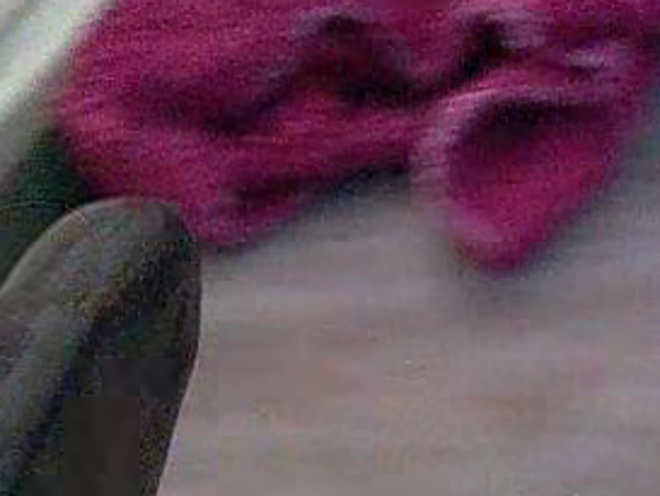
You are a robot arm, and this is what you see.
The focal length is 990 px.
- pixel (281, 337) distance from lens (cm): 14
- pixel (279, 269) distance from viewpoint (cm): 15
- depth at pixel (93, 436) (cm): 7
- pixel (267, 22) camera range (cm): 16
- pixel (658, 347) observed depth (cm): 12
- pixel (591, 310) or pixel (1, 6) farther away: pixel (1, 6)
